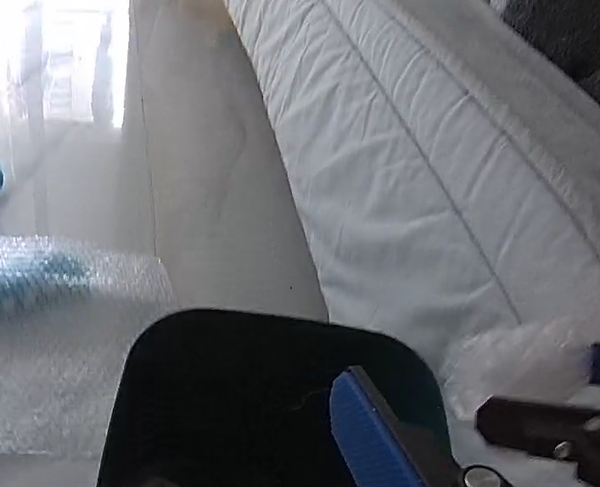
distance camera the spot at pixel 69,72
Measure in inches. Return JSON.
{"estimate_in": 36.3}
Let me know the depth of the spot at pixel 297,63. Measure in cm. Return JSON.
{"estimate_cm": 57.7}
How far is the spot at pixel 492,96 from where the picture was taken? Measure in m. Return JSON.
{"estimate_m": 0.357}
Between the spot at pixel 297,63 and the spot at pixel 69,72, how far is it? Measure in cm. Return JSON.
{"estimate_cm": 58.2}
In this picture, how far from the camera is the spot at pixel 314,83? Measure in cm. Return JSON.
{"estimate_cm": 53.8}
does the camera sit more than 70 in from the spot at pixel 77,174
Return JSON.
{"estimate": false}
